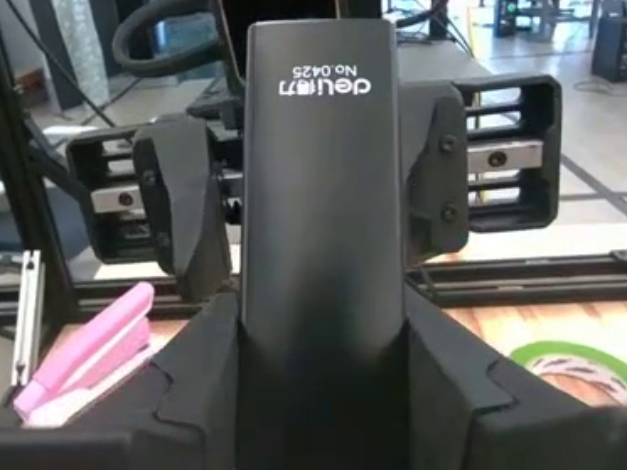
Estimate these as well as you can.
- Estimate how far from the lens the black stapler located at (322, 236) is. I need it in centimetres. Tell me briefly.
- Its depth is about 9.6 cm.
- pixel (577, 105) or pixel (230, 309) nearer to camera
Tell me briefly.
- Pixel (230, 309), by the look of it.
- What is the distance between the camera and pixel (597, 314), in centimetres? Tell me briefly.
- It's 63.1 cm away.
- I want the one farther from the camera, pixel (51, 293) or pixel (562, 423). Tell me briefly.
- Pixel (51, 293) sits farther back.
- Which is further into the scene, pixel (410, 74) or pixel (607, 191)? Tell me briefly.
- My answer is pixel (607, 191).
